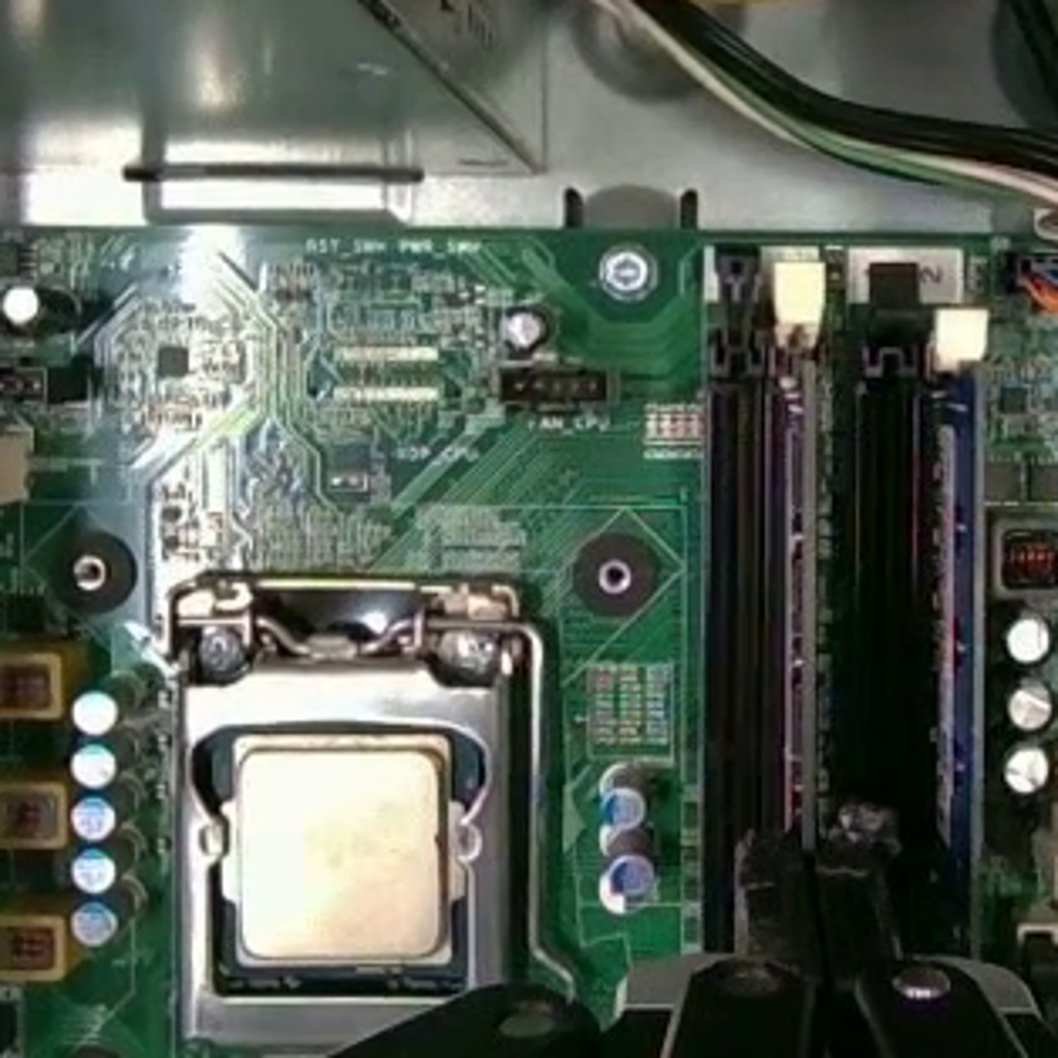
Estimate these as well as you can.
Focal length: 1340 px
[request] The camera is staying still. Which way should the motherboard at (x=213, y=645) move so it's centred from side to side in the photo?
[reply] right
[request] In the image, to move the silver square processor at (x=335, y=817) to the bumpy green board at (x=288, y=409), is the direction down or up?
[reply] up
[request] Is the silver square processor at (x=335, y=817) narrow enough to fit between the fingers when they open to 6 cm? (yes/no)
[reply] yes
